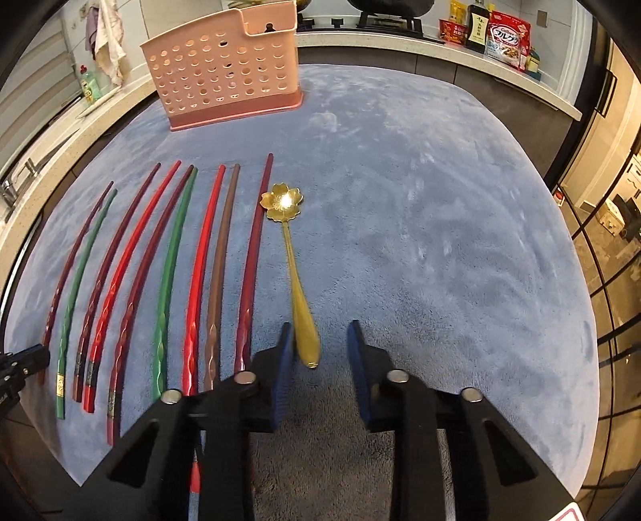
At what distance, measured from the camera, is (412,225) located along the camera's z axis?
0.156 meters

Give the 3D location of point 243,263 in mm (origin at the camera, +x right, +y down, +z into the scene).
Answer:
(-48, -4, 146)

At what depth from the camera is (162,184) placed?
18.7 centimetres

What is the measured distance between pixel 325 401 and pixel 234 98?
0.311 m

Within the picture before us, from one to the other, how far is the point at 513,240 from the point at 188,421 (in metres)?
0.221

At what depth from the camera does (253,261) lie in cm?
14.5

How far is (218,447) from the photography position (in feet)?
0.153

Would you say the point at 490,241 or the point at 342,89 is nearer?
the point at 490,241

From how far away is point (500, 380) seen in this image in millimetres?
103

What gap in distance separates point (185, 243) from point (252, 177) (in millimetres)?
75

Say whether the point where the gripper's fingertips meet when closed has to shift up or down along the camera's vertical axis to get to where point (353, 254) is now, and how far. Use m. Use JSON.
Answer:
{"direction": "up", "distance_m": 0.045}

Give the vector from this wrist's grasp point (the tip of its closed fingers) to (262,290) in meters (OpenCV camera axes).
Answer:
(-0.035, -0.024, 0.007)

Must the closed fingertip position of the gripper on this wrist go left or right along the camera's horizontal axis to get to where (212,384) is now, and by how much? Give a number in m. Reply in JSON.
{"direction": "left", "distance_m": 0.058}

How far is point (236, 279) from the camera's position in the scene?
141 millimetres

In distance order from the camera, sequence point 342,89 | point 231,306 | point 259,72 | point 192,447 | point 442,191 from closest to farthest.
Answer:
point 192,447 → point 231,306 → point 442,191 → point 259,72 → point 342,89

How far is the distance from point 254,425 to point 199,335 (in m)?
0.078

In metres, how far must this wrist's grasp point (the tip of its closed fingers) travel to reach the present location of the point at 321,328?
0.008

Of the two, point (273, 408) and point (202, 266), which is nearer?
point (273, 408)

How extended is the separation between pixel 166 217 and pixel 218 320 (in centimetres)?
10.3

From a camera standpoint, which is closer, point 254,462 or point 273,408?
point 273,408

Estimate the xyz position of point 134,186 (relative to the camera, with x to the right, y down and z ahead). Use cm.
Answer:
(-20.0, -8.8, 19.7)

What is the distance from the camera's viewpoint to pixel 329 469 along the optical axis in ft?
0.291

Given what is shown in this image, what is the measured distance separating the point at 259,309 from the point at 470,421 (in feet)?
0.368

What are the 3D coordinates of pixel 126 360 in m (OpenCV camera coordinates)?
(-0.124, 0.058, 0.113)

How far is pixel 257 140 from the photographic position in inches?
8.52

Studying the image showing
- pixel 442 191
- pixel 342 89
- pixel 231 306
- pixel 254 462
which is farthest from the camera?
pixel 342 89

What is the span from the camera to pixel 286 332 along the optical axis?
0.371ft
